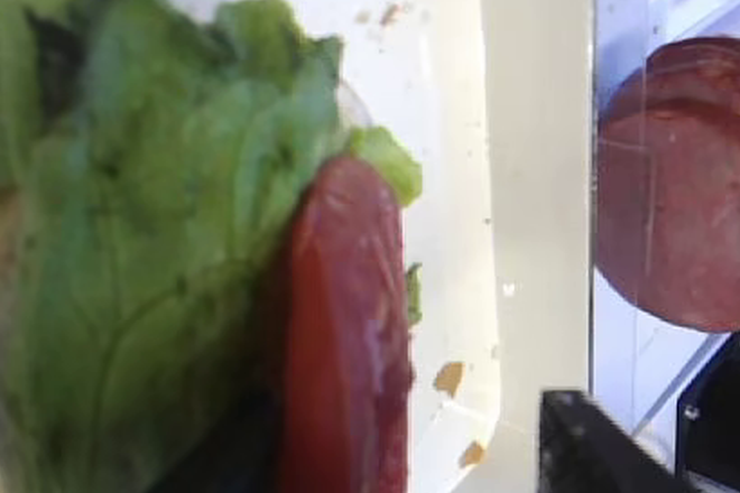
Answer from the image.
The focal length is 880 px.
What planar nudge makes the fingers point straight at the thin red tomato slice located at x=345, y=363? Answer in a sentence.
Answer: Adjust 0.9 cm left and 2.0 cm up.
